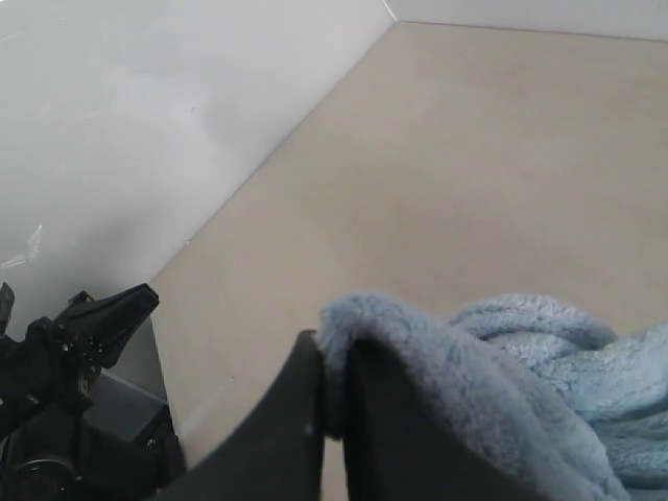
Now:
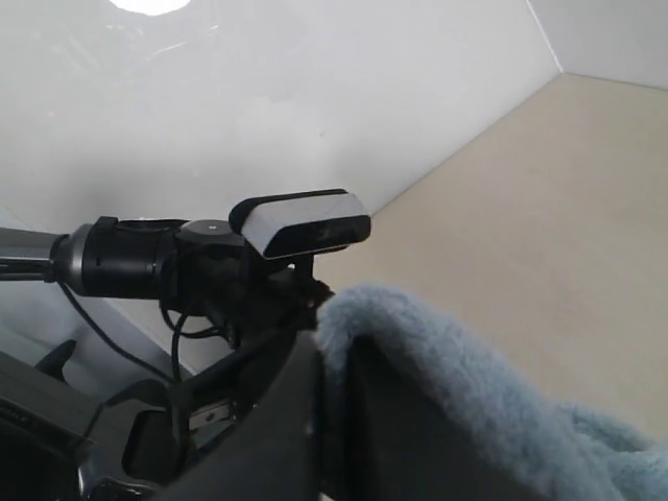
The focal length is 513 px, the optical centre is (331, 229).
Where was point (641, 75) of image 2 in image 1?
[455, 16]
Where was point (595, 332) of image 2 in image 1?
[429, 244]
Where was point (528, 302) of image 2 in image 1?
[379, 230]
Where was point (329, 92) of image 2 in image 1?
[176, 63]
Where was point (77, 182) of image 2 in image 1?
out of view
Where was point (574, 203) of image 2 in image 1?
[411, 138]
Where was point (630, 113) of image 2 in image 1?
[450, 51]
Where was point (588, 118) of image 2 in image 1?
[418, 61]
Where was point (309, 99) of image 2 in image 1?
[156, 73]
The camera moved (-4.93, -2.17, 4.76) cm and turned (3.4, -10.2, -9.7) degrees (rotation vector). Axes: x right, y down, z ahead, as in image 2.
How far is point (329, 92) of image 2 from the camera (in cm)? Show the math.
In image 1: (176, 63)
Lens distortion: small
Corrected for the turn = (176, 63) rotated by (-3.4, 10.2, 9.7) degrees = (299, 86)
Shift in x = 299 - 329 = -30 px
Pixels from centre = 299 - 331 = -32 px
Depth = (focal length * move right - pixels from centre * move ahead) / shift = (513 * (-4.93) - (-32) * 4.76) / (-30) = (-2529.09 - (-152.32)) / (-30) = -2376.77 / (-30) = 79.2 cm
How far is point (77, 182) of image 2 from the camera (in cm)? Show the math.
In image 1: out of view, so can't triangulate
Depth: about 76.8 cm
